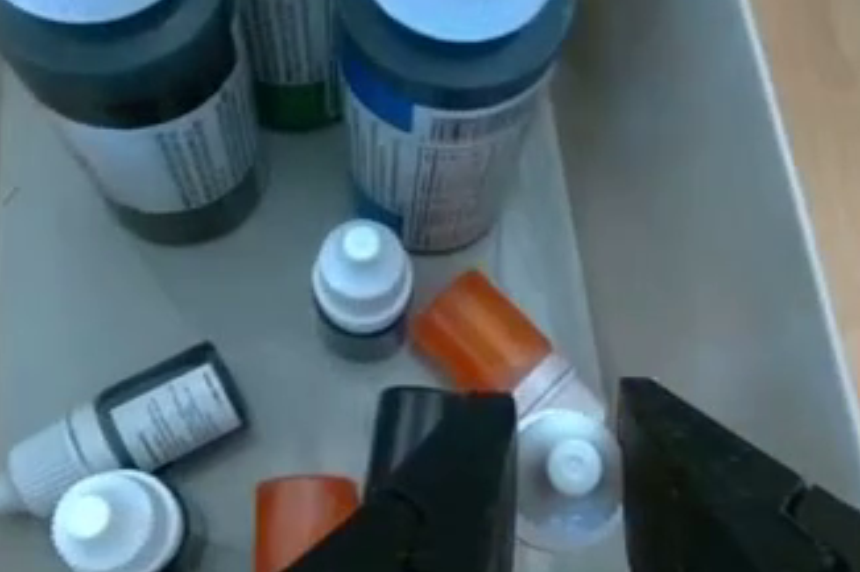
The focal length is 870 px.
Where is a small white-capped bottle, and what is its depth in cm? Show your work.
Location: (117, 525)
Edge pixels: (51, 527), (183, 527)
Size in pixels = 183 - 51 = 132 px
Real size ≈ 1.9 cm
Depth = focal length · real size / size in pixels = 870 · 1.9 / 132 = 12.5 cm
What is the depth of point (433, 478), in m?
0.077
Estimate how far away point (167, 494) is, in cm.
13.6
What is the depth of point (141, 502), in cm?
12.7
